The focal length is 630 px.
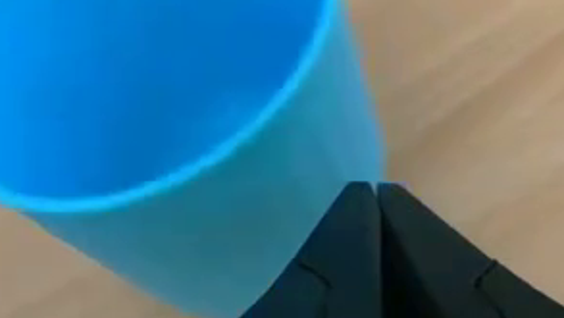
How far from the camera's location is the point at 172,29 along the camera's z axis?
17.3 centimetres

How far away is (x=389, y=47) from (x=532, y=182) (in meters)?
0.07

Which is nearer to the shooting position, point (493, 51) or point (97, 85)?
point (97, 85)

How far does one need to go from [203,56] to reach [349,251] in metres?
0.11

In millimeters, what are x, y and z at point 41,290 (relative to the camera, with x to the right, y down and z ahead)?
(-78, 42, 212)

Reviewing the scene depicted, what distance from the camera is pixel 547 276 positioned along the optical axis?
0.552 feet

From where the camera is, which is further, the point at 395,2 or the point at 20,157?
the point at 395,2

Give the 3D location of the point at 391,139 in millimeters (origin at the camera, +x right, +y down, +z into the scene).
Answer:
(36, -7, 202)

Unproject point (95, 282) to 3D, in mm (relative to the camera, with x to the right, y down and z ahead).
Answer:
(-59, 39, 207)

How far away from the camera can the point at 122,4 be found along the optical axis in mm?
164

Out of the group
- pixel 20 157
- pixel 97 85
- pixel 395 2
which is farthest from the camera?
pixel 395 2

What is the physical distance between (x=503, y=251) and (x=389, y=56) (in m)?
0.08

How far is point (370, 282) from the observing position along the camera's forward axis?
0.233 feet

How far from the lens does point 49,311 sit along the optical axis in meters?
0.21

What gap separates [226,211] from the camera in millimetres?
120

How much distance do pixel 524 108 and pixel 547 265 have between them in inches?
2.03

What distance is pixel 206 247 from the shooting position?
12.9 cm

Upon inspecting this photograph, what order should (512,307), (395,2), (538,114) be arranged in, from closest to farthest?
(512,307), (538,114), (395,2)

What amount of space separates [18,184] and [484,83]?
14.3cm

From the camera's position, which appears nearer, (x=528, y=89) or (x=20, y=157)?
(x=20, y=157)

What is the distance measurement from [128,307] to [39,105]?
0.243 ft

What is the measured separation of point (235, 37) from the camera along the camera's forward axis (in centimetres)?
17.5

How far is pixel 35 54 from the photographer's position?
0.15 metres
